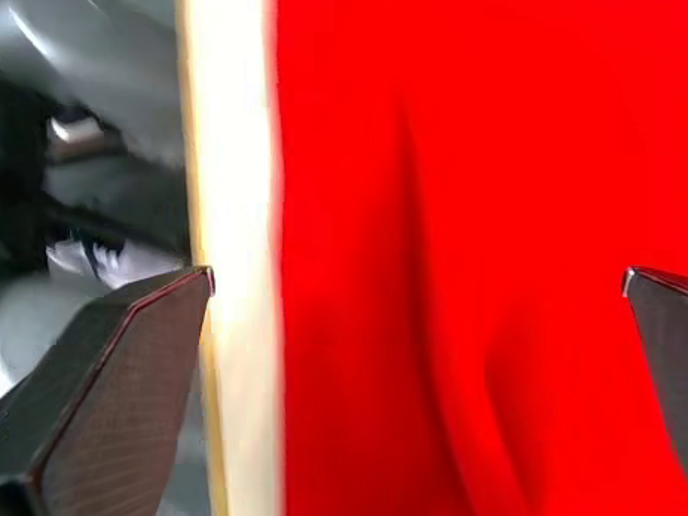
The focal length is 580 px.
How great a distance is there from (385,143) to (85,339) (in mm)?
132

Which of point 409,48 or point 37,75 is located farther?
point 37,75

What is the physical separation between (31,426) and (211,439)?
10.9 cm

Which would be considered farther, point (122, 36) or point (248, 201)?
point (122, 36)

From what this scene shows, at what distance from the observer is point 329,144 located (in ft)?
0.62

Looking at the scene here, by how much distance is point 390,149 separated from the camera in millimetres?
185

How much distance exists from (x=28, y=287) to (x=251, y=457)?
8.98 inches

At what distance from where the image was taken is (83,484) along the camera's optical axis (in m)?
0.06

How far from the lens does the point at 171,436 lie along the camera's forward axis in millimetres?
88

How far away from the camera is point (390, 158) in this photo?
0.18 meters

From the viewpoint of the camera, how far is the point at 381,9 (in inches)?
8.20

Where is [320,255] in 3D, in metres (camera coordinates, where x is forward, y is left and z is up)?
(0.175, 0.007, 0.001)

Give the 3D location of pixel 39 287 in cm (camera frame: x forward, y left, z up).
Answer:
(33.2, 16.8, -1.6)

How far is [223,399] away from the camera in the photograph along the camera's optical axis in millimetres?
167

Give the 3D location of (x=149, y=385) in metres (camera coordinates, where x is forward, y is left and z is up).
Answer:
(0.078, 0.025, -0.017)

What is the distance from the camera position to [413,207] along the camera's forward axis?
0.18 meters

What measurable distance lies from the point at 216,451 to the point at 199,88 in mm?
124

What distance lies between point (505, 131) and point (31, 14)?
1.110ft

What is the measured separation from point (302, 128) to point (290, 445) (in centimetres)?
9.9

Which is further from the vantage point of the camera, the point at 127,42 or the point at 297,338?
the point at 127,42

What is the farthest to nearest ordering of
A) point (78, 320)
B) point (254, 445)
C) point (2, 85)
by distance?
point (2, 85) > point (254, 445) > point (78, 320)

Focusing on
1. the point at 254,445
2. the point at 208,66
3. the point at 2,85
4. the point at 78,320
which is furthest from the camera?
the point at 2,85

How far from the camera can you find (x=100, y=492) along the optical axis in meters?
0.07
